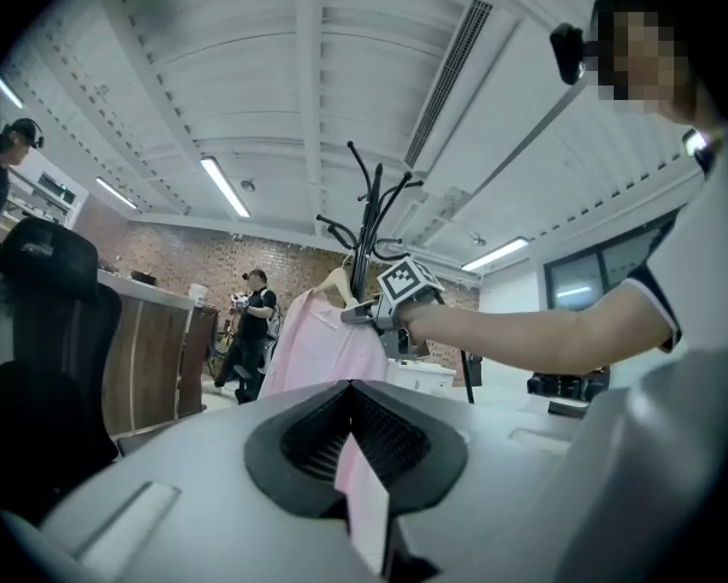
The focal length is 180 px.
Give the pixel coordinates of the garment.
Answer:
[317, 346]

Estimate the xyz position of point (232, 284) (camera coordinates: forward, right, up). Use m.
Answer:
(2.764, -2.288, 0.128)

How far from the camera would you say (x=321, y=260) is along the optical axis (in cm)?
316.3

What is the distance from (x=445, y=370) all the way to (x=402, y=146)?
311.7cm

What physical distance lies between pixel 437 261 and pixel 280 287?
289.6 centimetres

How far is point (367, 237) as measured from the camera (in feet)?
1.715

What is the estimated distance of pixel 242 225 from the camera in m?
2.979

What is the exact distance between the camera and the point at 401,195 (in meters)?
2.202

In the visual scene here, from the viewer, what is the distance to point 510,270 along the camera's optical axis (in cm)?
295.3

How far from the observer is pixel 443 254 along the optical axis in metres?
3.301

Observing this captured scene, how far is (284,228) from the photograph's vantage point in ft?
10.290

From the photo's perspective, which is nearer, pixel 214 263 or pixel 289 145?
pixel 289 145

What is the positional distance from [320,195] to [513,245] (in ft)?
8.728

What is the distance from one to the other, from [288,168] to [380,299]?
2524mm

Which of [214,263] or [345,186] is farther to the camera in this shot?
[214,263]

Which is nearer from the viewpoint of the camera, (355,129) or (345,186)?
(355,129)

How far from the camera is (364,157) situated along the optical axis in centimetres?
174.1

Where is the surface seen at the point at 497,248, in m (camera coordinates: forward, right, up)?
(2.235, 1.857, 0.598)
